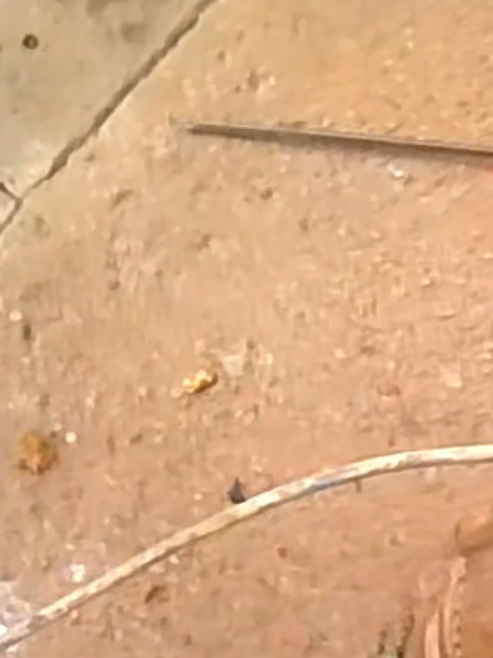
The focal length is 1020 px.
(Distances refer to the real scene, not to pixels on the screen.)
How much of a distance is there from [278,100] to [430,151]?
0.126m

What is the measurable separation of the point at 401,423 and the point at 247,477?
113 mm

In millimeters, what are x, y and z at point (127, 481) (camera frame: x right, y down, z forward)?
(-80, 103, 700)

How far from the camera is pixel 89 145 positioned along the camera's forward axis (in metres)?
0.782

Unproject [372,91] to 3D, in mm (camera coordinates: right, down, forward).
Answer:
(100, -188, 803)

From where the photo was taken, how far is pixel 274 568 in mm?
681

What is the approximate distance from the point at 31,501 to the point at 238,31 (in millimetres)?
399

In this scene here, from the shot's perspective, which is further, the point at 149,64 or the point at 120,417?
the point at 149,64

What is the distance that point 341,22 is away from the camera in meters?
0.826

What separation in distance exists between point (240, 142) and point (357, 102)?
3.92 inches

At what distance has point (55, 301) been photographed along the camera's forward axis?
0.745 metres

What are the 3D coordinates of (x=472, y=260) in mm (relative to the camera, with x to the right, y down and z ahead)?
(167, -51, 747)

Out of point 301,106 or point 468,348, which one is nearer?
point 468,348

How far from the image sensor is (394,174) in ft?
2.534

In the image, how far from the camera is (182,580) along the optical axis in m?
0.679

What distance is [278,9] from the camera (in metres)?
0.827

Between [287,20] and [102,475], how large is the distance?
0.393m

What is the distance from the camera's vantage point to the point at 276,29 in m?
0.821

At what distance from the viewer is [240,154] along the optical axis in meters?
0.783

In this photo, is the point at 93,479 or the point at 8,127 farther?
the point at 8,127

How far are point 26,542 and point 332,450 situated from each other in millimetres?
215
